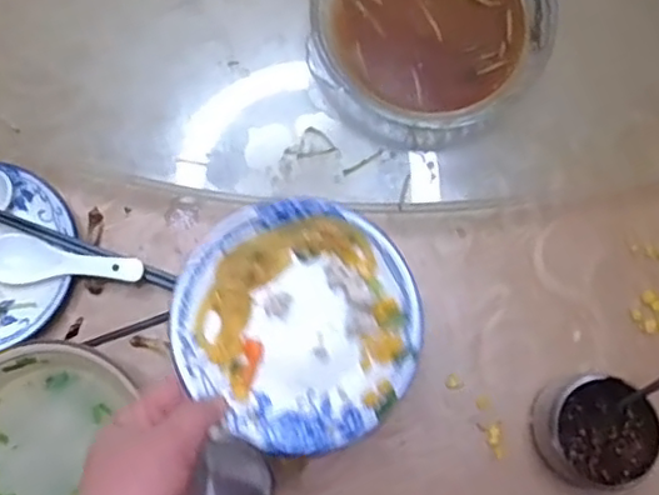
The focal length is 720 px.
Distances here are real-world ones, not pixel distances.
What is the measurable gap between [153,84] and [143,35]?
45 millimetres

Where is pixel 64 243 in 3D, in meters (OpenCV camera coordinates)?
(-0.214, -0.004, 0.581)

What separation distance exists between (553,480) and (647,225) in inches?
9.03

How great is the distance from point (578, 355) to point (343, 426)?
0.253 m

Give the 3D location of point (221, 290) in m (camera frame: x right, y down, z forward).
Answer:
(-0.069, 0.027, 0.465)

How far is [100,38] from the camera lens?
1.988 feet

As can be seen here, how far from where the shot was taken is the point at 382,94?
581mm

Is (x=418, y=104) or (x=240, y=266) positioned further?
(x=418, y=104)

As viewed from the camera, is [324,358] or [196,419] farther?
[324,358]

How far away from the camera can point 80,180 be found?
0.602 m

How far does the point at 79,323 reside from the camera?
59.1cm

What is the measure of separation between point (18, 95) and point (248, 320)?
29.9 cm

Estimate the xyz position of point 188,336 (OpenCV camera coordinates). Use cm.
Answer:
(-8.9, 5.5, 45.5)

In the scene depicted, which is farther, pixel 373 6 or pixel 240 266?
pixel 373 6

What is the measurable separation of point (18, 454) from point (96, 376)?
8.7cm

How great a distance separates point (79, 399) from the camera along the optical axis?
0.565 meters

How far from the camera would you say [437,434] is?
0.590 meters

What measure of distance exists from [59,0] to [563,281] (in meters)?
0.491

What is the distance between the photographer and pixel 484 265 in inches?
24.27

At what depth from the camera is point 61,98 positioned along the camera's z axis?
59.7 centimetres

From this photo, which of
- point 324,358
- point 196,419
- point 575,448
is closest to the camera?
point 196,419

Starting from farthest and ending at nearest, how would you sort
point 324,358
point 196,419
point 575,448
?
point 575,448 → point 324,358 → point 196,419

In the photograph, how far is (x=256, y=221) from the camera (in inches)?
18.63
